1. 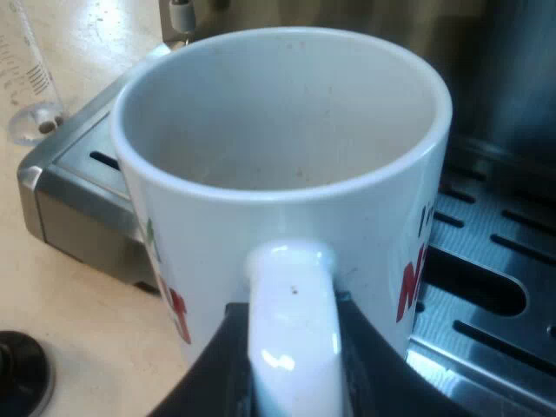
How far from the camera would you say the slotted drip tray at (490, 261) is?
approx. 23.0cm
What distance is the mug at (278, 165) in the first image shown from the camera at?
approx. 18.4cm
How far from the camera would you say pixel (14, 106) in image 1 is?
approx. 33.0cm
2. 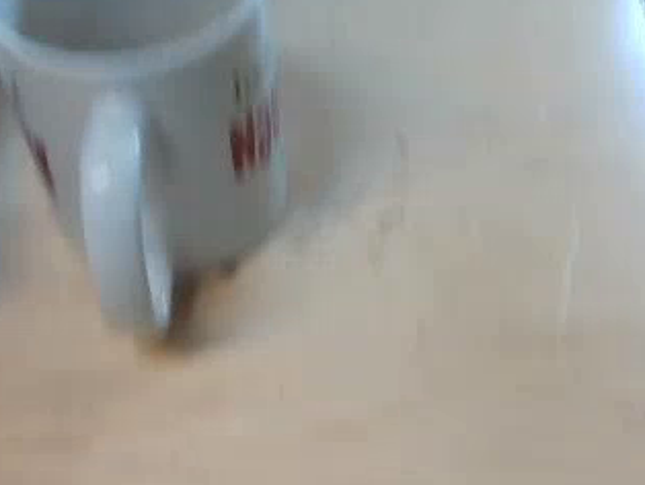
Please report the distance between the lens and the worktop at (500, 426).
approx. 37.7cm
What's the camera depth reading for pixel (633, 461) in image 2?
approx. 36.6cm
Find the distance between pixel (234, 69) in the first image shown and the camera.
approx. 16.1cm
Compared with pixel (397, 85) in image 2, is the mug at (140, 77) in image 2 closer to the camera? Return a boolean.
true
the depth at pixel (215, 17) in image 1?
approx. 28.7cm
